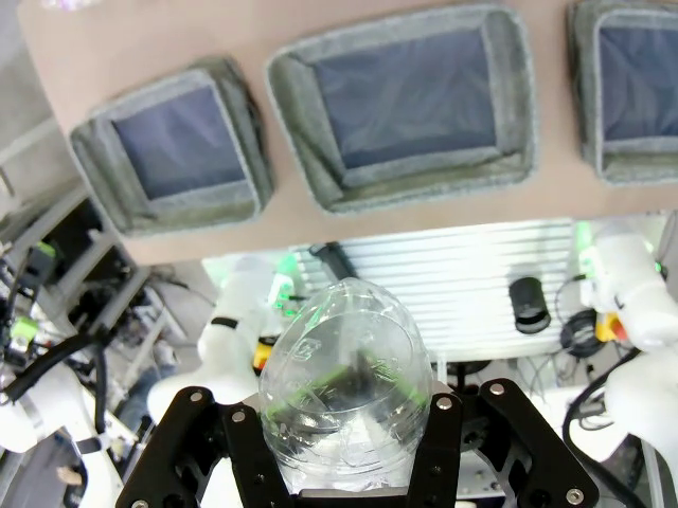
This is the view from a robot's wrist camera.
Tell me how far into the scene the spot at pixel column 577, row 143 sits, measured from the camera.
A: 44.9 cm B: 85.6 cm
A
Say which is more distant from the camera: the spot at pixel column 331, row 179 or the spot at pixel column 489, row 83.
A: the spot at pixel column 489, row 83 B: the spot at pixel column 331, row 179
B
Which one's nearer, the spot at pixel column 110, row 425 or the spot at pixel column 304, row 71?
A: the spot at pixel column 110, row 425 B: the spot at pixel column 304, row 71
B
